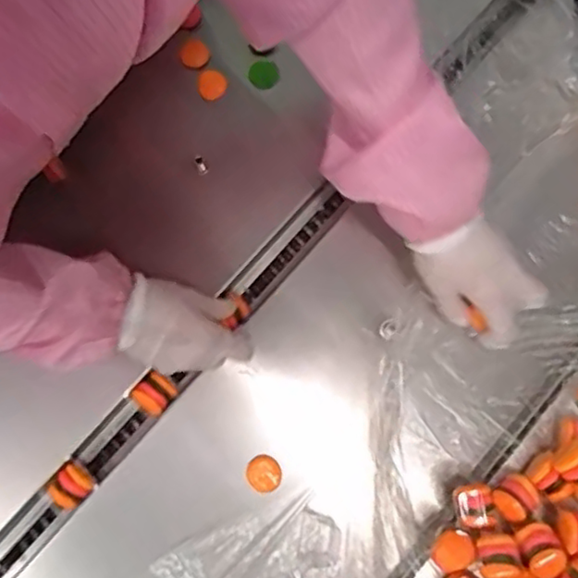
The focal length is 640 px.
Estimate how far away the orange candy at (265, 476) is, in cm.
53.7
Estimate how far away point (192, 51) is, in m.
0.609
